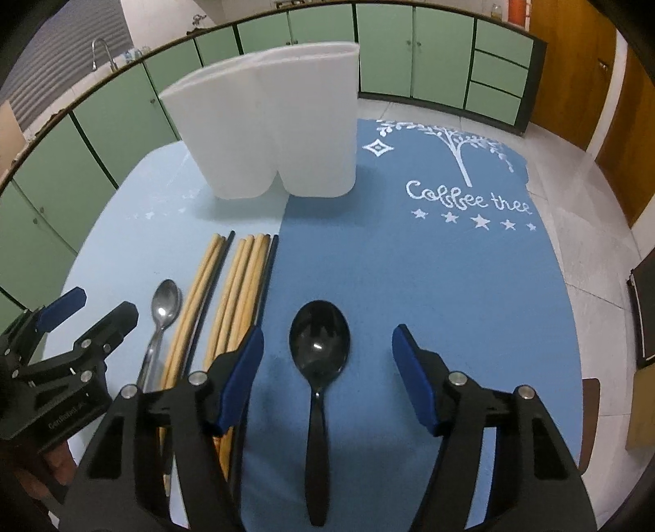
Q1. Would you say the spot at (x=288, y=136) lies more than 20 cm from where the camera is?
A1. No

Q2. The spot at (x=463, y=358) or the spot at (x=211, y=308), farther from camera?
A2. spot at (x=211, y=308)

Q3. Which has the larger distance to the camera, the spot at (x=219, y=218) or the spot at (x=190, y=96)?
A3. spot at (x=219, y=218)

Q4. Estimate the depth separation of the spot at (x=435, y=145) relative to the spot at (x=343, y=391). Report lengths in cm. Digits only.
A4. 11.4

